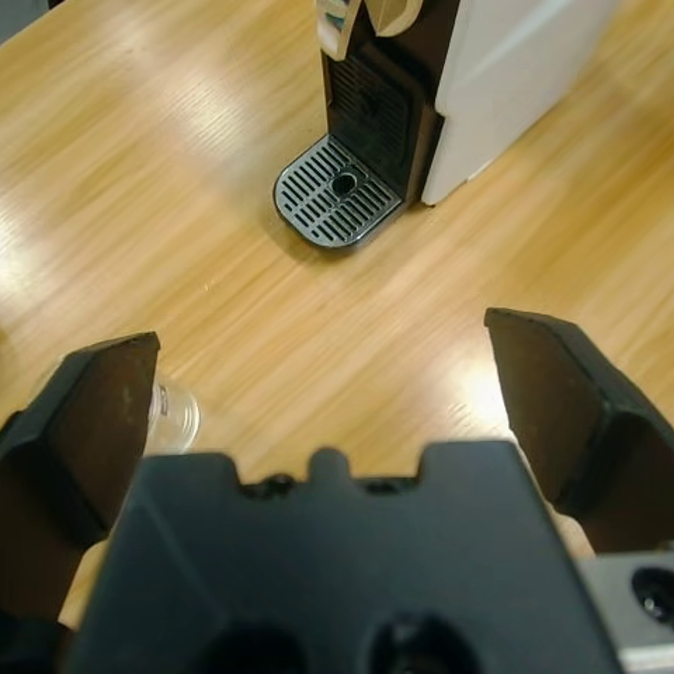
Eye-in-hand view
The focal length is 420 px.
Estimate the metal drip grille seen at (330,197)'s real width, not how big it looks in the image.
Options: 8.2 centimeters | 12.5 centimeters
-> 8.2 centimeters
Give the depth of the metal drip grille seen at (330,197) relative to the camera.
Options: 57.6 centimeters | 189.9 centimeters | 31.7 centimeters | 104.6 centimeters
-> 31.7 centimeters
